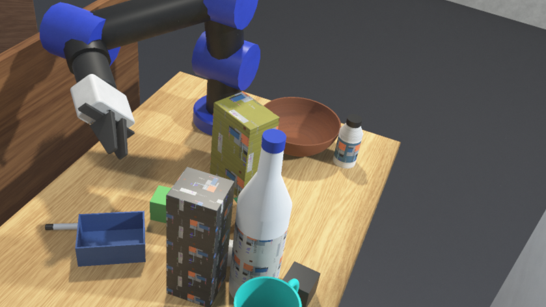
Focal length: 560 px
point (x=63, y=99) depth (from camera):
1.187 m
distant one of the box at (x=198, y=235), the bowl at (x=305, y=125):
the bowl
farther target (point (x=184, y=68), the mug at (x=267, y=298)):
point (x=184, y=68)
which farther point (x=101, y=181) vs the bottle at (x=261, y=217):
point (x=101, y=181)
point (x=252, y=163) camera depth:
1.000 m
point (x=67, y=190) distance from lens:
1.013 m
